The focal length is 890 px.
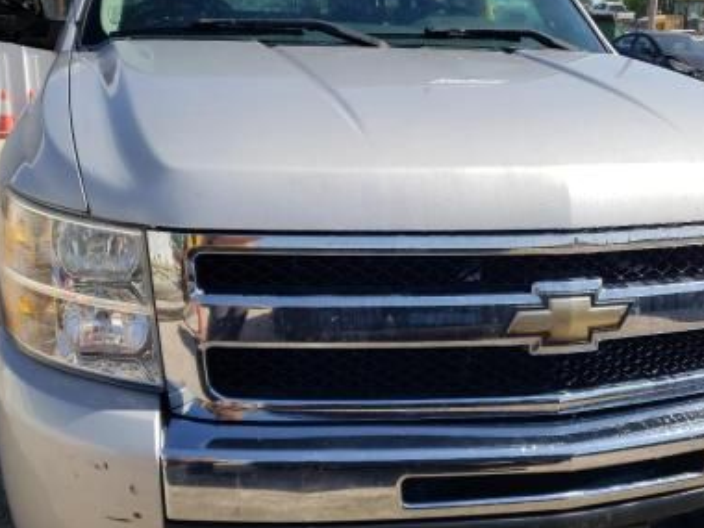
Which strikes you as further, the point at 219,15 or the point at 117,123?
the point at 219,15

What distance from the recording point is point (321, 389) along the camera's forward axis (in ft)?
5.54

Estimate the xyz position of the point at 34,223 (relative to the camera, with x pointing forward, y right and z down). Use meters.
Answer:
(1.73, -0.60, -0.08)

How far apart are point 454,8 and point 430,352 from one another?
6.10ft

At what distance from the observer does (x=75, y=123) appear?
1863mm

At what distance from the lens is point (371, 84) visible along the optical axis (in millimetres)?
2115

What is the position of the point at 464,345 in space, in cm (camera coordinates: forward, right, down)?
(166, 21, 15)

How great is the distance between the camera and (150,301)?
5.36 feet

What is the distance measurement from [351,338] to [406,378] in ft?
0.53

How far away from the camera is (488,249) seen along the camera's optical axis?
1.61 m

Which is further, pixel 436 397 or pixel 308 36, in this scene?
pixel 308 36

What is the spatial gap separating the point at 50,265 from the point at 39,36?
206 centimetres

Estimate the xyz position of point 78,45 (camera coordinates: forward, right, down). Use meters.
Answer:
(2.68, -0.80, -0.64)

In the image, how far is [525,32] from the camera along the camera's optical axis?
10.0 ft

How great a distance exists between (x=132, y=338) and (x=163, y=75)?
739 mm

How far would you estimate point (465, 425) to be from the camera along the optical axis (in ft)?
5.57

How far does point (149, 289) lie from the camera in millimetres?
1626

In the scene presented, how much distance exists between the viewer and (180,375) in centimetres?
164

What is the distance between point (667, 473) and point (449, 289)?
627mm

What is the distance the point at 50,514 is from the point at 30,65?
1037cm

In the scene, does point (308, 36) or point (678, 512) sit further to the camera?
point (308, 36)
